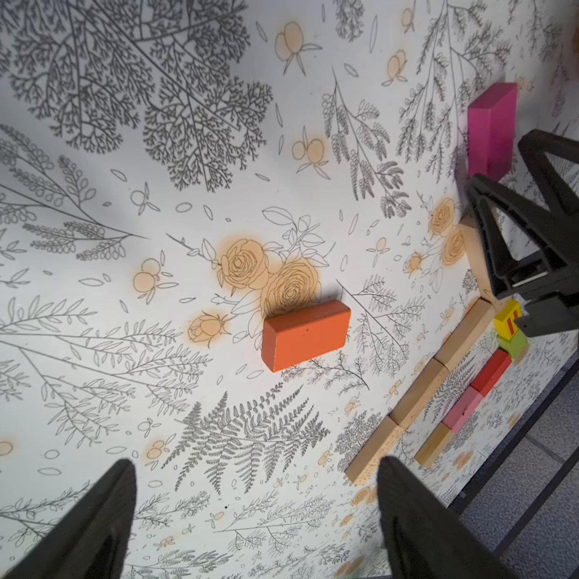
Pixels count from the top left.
Given the pink block at (467, 403) and the orange block at (307, 332), the farther one from the lens is the pink block.
Along its longest axis, the orange block at (307, 332) measures 6.3 cm.
For the orange block at (307, 332), the width is 3.3 cm.
The camera is separated from the magenta block at (493, 109) by 20.4 cm.
